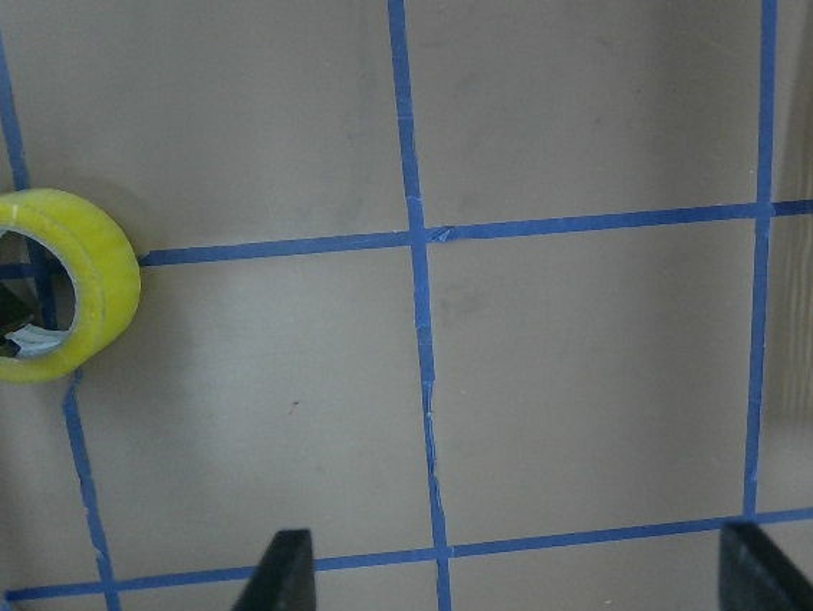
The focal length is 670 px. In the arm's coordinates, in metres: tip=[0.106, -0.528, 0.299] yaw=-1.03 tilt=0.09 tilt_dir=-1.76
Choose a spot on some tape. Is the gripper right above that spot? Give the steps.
Tape: at (65, 223)
Going straight down, the gripper lands at: (449, 308)
Error right in the picture: about -0.219 m
Error up in the picture: about 0.068 m
Picture right, in the arm's axes = (cos(yaw), sin(yaw)) = (cos(-1.03), sin(-1.03)) = (0.515, -0.857)
Picture up, in the arm's axes = (-sin(yaw), cos(yaw)) = (0.857, 0.515)
Move = error right * picture right + error up * picture up = -0.219 * (0.515, -0.857) + 0.068 * (0.857, 0.515) = (-0.055, 0.223) m
Goal = tip + move = (0.106, -0.528) + (-0.055, 0.223) = (0.051, -0.305) m
Distance to move = sqrt((-0.055)^2 + 0.223^2) = 0.230 m
Lined up (within 0.02 m)? 0.230 >= 0.02, so no
